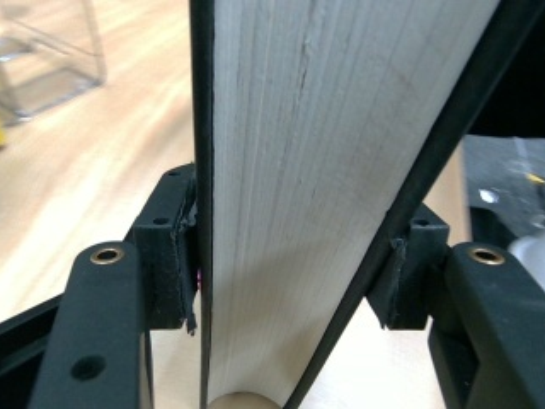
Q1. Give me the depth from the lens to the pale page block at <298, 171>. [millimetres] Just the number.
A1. 67

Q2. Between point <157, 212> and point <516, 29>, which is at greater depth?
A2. point <157, 212>

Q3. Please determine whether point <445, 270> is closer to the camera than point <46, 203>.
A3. yes

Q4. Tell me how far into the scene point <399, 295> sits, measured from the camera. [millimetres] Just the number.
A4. 83

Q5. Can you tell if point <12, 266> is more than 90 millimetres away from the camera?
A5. yes

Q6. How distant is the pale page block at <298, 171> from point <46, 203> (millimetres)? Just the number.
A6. 206

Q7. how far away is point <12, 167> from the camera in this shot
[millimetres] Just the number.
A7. 234

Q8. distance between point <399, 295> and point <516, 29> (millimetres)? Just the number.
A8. 54

